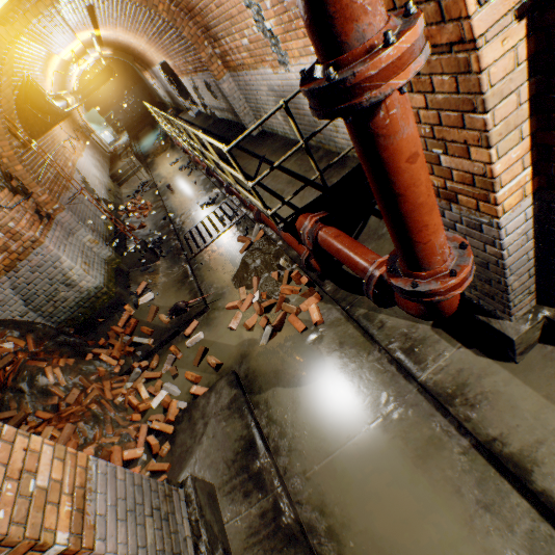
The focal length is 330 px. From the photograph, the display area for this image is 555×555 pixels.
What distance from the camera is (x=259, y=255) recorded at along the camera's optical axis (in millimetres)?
5948

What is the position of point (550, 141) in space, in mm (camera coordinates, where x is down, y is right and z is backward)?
(-681, 1375, -1777)

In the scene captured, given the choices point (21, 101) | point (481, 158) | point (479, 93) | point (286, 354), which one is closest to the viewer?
point (479, 93)

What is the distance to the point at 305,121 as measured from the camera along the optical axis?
524 centimetres

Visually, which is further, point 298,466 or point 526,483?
point 298,466

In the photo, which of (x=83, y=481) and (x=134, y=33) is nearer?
(x=83, y=481)

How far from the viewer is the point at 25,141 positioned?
6.86m

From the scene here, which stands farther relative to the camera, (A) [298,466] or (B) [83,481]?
(A) [298,466]

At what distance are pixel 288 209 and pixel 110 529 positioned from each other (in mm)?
3916

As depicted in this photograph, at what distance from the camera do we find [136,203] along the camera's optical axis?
11.9 m

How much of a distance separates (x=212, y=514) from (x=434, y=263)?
3057 mm

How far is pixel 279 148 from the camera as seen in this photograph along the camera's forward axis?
20.8 ft

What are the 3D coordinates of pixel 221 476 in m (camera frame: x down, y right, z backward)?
(2.14, -0.60, -3.46)

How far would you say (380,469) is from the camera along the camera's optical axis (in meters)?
2.95

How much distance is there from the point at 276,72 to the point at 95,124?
1974 centimetres

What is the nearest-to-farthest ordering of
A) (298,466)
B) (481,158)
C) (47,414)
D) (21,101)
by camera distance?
(481,158)
(298,466)
(47,414)
(21,101)

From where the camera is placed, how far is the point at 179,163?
1353 centimetres

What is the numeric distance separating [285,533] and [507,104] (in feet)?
11.3

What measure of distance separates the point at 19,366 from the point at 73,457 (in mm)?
3932

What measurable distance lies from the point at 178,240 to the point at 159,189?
211 inches

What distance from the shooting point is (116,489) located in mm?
2454

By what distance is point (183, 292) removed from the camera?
6.44 metres

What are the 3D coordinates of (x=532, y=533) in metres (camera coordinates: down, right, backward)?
(1.74, 1.73, -2.27)
